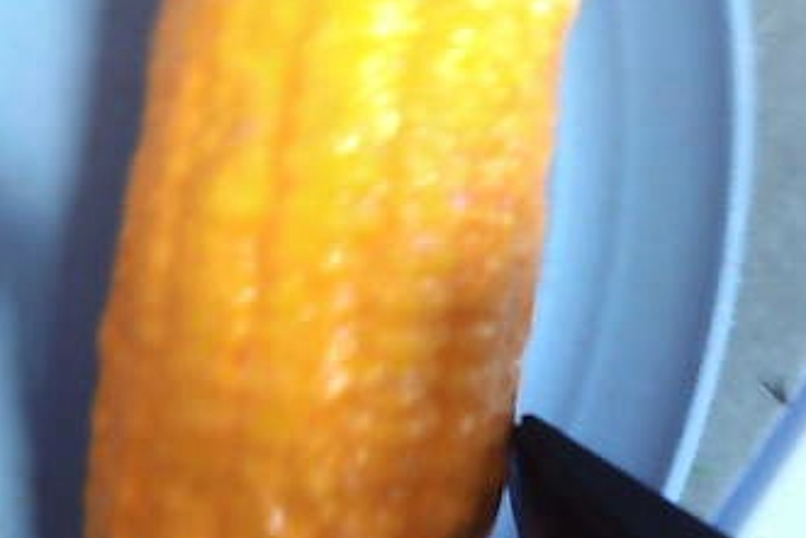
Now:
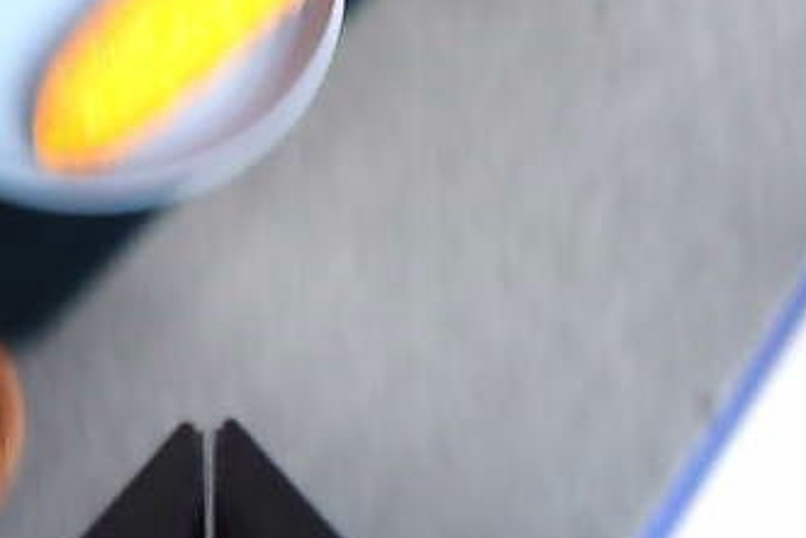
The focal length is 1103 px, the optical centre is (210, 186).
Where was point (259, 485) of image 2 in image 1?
on the gripper
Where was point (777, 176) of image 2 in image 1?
out of view
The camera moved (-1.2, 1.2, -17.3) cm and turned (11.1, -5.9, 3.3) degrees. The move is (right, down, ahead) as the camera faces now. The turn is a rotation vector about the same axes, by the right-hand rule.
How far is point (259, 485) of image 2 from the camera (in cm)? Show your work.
Same point in image 1: it moves with the camera, so can't triangulate
Depth by eye ~ 10.4 cm
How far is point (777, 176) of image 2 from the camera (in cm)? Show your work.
Same point in image 1: out of view, so can't triangulate
Depth by eye ~ 46.5 cm
